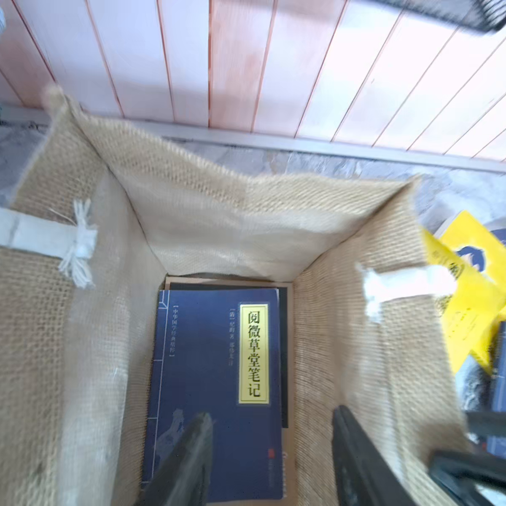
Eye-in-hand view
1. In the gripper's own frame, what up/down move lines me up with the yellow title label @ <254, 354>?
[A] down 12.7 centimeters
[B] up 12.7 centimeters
A
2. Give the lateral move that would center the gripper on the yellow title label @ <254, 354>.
left 1.9 centimeters
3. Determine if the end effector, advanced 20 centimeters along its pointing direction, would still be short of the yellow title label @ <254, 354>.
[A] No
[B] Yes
A
